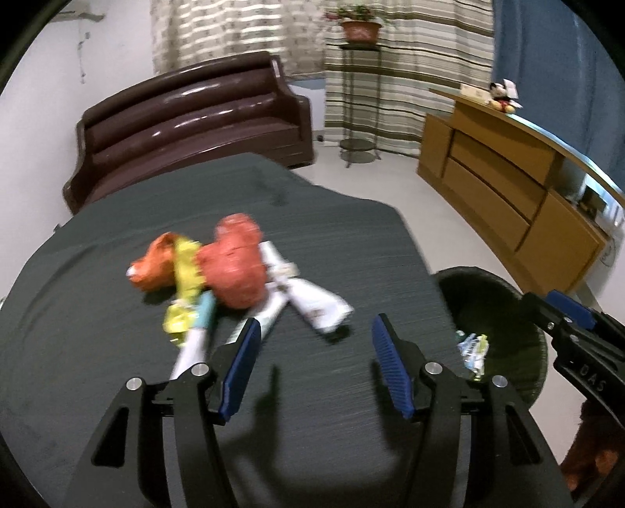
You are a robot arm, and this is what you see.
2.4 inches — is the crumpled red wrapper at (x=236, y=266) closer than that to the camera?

no

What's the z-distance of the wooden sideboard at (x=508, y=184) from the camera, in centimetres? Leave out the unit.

77.7

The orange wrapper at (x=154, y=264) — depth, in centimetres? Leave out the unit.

16.6

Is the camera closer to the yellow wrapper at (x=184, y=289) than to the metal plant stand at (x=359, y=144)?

yes

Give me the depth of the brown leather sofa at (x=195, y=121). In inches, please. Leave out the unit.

57.1

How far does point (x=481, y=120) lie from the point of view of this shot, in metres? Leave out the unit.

0.777

